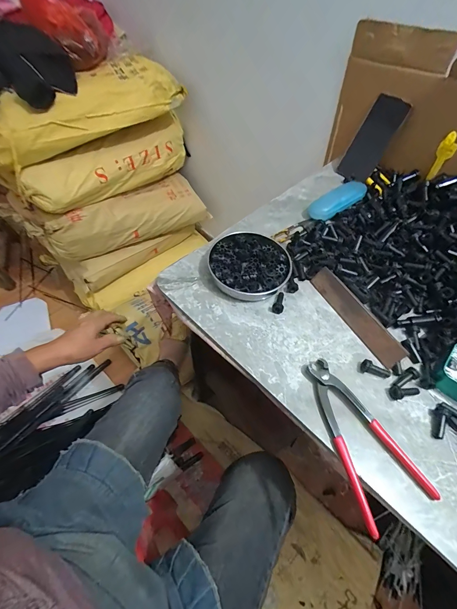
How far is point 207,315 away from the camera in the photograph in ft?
1.55

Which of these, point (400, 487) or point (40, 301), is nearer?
point (400, 487)

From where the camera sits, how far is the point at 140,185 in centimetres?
120.0

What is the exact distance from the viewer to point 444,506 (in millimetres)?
341

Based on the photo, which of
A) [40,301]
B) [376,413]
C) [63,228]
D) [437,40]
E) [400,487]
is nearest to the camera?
[400,487]

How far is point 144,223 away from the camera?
3.899 feet

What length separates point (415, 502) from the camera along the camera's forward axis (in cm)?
34.1

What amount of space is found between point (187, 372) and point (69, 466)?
63.8cm

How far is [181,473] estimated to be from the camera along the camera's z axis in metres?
1.04

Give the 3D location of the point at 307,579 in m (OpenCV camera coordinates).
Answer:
(0.242, 0.843, 0.908)

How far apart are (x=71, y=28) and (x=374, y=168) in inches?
42.16

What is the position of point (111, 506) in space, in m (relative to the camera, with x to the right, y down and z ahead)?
(-0.184, 0.317, 0.466)

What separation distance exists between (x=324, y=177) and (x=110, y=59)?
83.3cm

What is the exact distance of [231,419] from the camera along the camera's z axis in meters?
1.11

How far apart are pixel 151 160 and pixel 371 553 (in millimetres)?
1519

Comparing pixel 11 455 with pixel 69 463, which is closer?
pixel 69 463

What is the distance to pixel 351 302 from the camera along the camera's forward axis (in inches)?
18.31

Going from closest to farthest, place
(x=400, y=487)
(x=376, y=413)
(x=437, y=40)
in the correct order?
(x=400, y=487) → (x=376, y=413) → (x=437, y=40)

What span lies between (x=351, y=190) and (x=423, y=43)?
0.953 ft

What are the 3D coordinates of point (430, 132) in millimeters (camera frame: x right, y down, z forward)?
(425, -362, 623)

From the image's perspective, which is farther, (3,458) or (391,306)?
(3,458)

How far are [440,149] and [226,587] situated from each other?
87.9 centimetres

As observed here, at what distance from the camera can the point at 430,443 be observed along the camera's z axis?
1.246 ft
